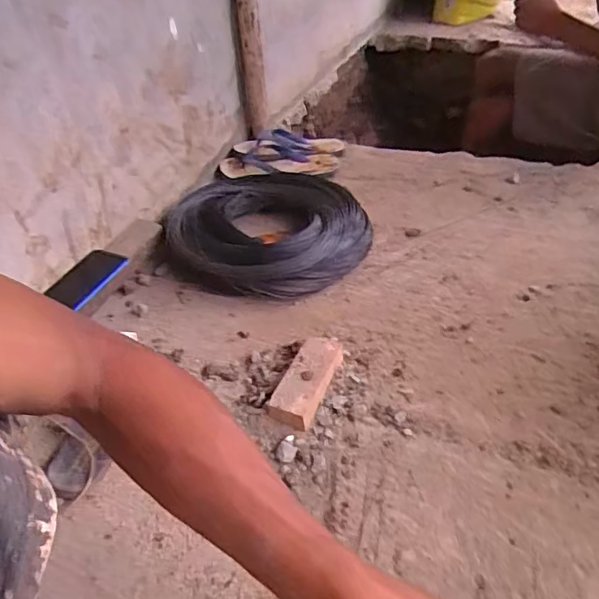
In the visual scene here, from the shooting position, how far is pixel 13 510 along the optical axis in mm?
212

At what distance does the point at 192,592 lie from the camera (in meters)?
0.561

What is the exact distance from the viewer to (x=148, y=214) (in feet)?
3.100

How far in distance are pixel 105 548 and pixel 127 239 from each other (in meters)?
0.507

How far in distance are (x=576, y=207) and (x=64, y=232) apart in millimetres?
913

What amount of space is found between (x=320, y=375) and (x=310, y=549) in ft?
1.463

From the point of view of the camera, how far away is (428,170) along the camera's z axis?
1.129 meters

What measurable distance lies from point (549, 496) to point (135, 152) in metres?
0.799

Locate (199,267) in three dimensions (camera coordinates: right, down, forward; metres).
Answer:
(-0.160, -0.051, 0.855)

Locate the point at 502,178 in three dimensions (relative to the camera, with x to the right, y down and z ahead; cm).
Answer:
(41.8, -25.0, 110.6)

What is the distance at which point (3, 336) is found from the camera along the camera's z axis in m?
0.239

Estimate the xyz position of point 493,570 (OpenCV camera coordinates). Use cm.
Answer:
(20.2, 28.2, 55.8)

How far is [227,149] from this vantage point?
3.667 feet

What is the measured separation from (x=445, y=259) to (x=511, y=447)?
1.202 feet

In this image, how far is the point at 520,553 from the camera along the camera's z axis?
22.52 inches

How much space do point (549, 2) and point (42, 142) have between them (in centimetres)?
104.5

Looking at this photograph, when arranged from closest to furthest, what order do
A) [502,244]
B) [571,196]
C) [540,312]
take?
[540,312] < [502,244] < [571,196]

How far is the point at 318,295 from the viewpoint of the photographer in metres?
0.877

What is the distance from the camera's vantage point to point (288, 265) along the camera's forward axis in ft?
2.859

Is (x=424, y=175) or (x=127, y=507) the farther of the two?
(x=424, y=175)

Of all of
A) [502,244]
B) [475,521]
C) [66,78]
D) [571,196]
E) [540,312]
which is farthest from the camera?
[571,196]

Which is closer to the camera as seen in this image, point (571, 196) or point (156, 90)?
point (156, 90)

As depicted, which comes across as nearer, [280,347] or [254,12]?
[280,347]
